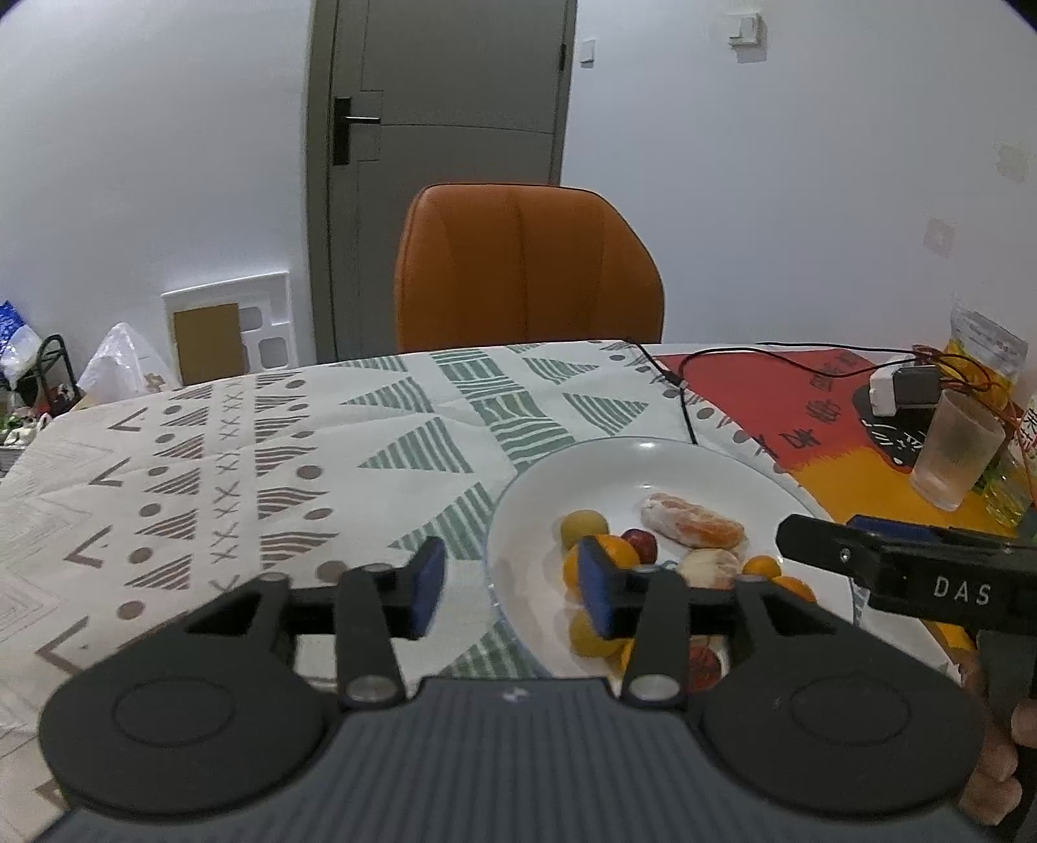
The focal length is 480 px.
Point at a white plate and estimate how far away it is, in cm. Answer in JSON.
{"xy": [606, 475], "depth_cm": 29.5}
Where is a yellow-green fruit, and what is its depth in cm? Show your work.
Location: (584, 522)
Edges: (560, 535), (602, 517)
Span in pixels = sqrt((602 - 560)**2 + (535 - 517)**2) = 46 px
Physical span ~ 2.5 cm
Depth = focal length * physical span / span in pixels = 480 * 2.5 / 46 = 26.1 cm
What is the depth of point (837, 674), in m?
0.054
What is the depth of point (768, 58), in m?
0.667
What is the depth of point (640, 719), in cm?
5.3
